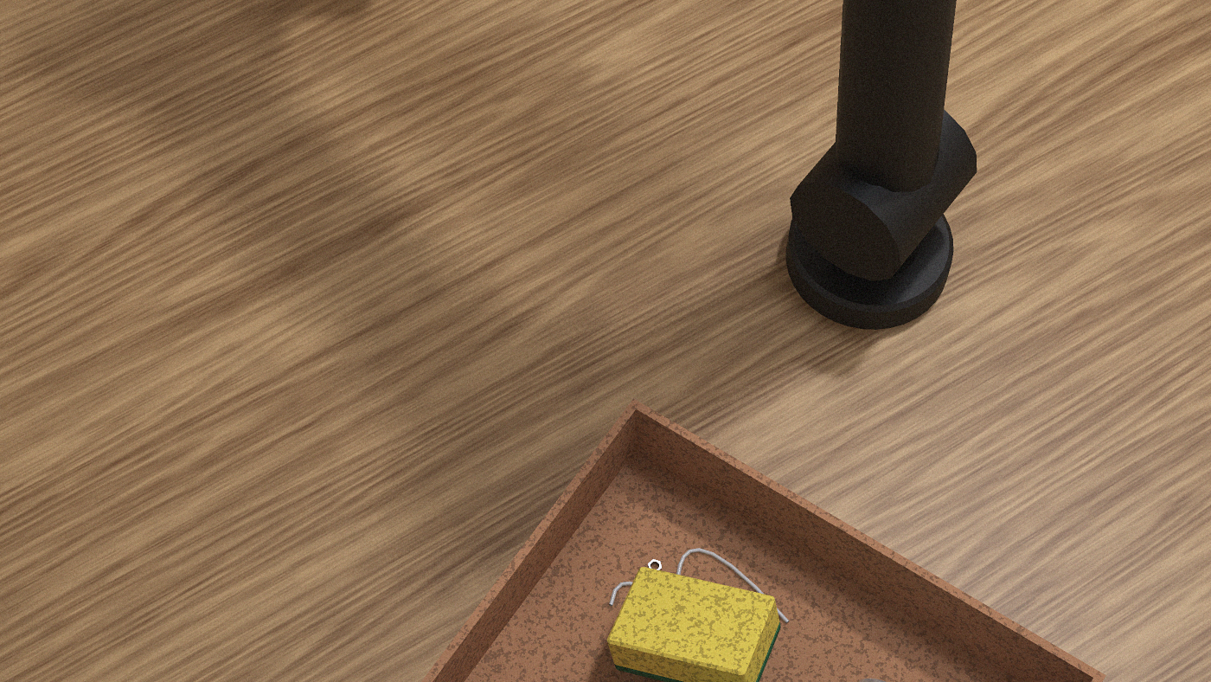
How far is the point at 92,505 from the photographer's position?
1.73 meters

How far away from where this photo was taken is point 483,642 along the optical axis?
5.424 ft

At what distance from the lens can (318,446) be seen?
5.782 feet

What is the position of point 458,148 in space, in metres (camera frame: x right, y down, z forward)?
(-0.125, -0.163, 1.907)

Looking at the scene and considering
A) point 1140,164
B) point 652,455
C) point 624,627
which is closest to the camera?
point 624,627

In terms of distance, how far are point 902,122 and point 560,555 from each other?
0.41 metres

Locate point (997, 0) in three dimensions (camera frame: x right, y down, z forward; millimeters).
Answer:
(348, -302, 1999)

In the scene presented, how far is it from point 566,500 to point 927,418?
1.036ft

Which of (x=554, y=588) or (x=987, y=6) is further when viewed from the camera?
(x=987, y=6)

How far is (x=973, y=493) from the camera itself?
175.2 centimetres

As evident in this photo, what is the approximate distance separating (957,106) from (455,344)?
1.600 ft

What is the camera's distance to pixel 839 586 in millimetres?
1708

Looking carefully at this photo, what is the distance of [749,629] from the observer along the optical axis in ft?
5.24

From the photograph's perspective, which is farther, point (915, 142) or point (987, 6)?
point (987, 6)

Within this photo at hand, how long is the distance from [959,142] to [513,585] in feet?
1.59

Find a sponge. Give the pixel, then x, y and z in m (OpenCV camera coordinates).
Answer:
(693,630), at (0.063, 0.206, 1.606)

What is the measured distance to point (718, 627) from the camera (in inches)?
63.17

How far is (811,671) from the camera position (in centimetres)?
167.3
